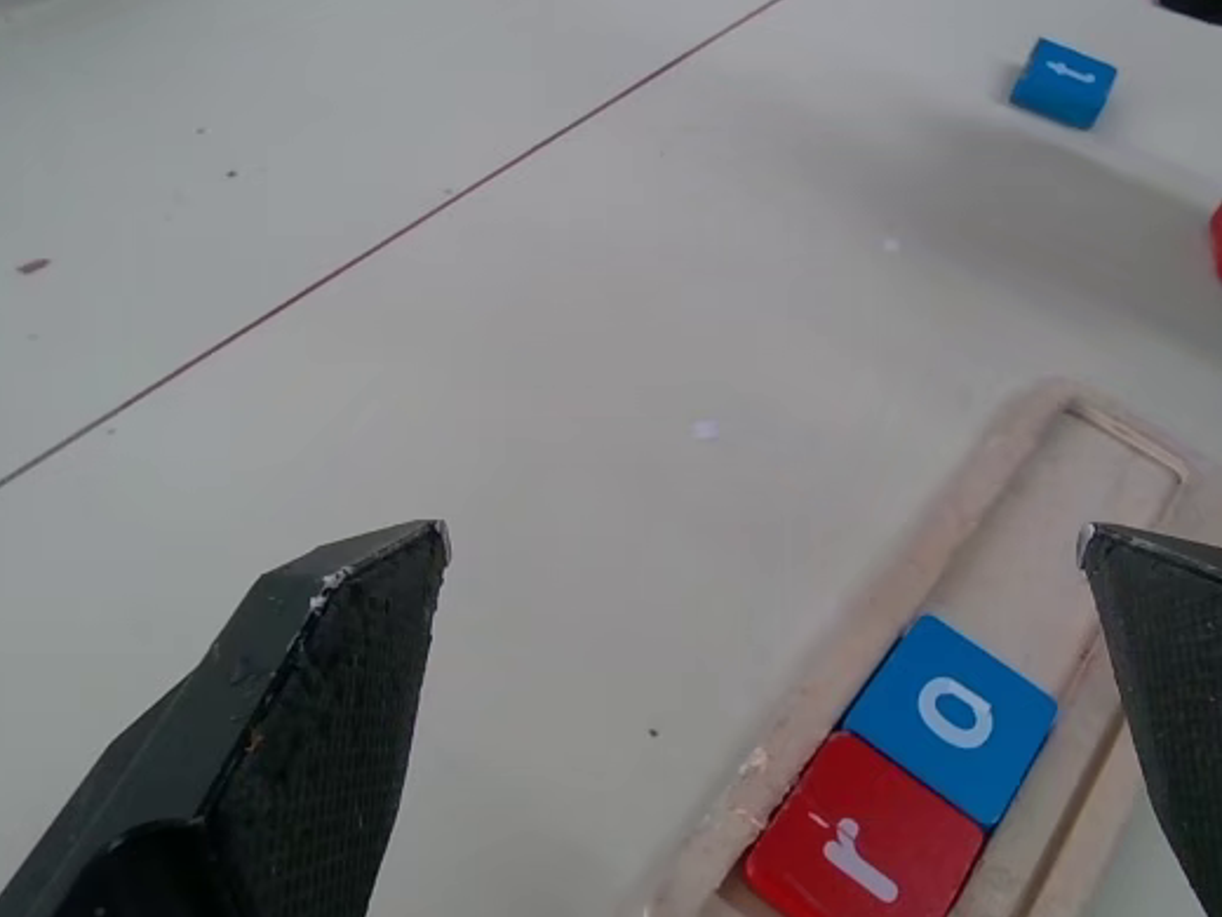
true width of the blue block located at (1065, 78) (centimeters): 3.0
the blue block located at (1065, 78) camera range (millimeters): 314
